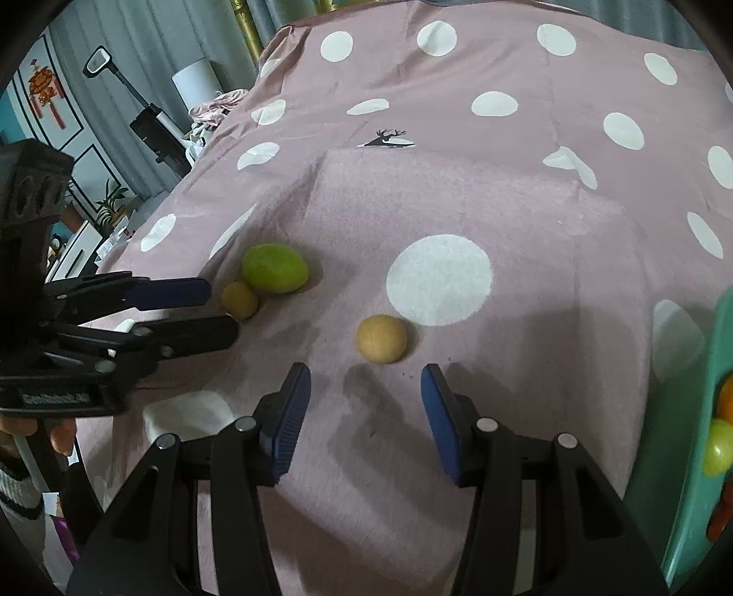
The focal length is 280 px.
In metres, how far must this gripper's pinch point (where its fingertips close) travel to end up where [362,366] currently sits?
0.026

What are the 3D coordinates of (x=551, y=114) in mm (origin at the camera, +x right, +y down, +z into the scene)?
(246, -248, 255)

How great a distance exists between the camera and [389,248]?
197 mm

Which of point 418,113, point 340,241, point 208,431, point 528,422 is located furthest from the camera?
point 418,113

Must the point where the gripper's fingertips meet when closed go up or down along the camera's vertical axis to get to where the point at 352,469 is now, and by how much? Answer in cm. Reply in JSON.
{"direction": "down", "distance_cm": 4.9}

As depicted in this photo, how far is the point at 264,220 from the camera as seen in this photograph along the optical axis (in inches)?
8.39

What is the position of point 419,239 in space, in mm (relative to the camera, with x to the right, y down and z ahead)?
(37, -43, 194)

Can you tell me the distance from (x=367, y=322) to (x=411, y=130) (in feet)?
0.896

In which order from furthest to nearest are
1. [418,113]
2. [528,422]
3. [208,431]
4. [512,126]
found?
1. [418,113]
2. [512,126]
3. [208,431]
4. [528,422]

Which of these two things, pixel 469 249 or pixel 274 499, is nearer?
pixel 274 499

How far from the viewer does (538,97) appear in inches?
10.43

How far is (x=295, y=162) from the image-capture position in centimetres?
30.7

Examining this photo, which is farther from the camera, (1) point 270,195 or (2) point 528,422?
(1) point 270,195

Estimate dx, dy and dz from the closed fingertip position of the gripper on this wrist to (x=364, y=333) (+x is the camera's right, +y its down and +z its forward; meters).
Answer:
(-0.003, -0.019, 0.016)

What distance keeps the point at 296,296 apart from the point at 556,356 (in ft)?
0.548

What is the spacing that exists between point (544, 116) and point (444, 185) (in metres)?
0.238

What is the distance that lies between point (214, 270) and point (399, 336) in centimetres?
14.9

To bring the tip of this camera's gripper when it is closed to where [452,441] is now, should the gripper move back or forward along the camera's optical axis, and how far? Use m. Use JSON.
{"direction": "back", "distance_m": 0.056}

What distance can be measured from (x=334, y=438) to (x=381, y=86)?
51.0 cm

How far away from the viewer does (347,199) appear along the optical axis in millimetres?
228

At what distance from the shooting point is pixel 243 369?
0.170 meters

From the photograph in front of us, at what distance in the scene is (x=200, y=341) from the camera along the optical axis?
0.360 ft

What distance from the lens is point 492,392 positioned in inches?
4.87

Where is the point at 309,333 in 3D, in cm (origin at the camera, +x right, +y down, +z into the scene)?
(-3.7, 2.1, 17.5)

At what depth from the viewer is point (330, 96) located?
16.28 inches

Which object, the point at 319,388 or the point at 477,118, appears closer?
the point at 319,388

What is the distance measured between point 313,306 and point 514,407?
0.136 metres
